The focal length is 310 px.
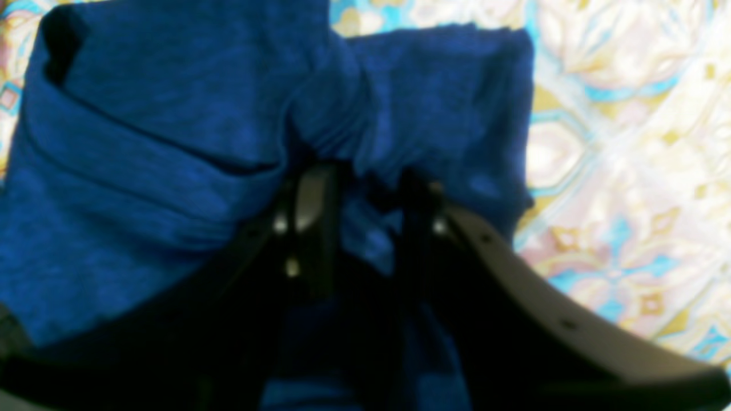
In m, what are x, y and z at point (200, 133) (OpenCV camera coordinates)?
(-0.058, -0.025, 0.109)

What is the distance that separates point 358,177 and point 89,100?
0.310ft

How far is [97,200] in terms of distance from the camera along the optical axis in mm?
110

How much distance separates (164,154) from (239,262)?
6.3cm

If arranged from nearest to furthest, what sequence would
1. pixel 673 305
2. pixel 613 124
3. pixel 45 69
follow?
pixel 45 69 < pixel 613 124 < pixel 673 305

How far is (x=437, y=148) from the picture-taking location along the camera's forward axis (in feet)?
0.36

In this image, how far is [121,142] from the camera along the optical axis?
0.353ft

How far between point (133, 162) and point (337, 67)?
0.258 feet

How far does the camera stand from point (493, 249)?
7.6 centimetres

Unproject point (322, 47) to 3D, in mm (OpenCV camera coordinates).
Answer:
(-14, -51, 101)

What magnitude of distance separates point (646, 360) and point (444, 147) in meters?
0.08

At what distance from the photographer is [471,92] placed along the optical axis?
0.349 feet

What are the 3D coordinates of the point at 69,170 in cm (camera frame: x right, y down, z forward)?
(-10.3, -1.2, 10.8)

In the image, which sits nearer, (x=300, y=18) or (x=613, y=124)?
(x=300, y=18)

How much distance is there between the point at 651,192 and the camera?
0.453ft

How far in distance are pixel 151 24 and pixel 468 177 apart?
11.9 centimetres

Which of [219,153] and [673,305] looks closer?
[219,153]

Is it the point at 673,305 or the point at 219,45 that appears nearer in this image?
the point at 219,45

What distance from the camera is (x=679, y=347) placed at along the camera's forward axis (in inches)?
6.46

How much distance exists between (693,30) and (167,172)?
0.668ft

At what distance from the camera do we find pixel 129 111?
0.11 meters

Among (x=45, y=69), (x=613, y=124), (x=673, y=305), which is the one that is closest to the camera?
(x=45, y=69)

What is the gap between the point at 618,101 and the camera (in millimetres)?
126
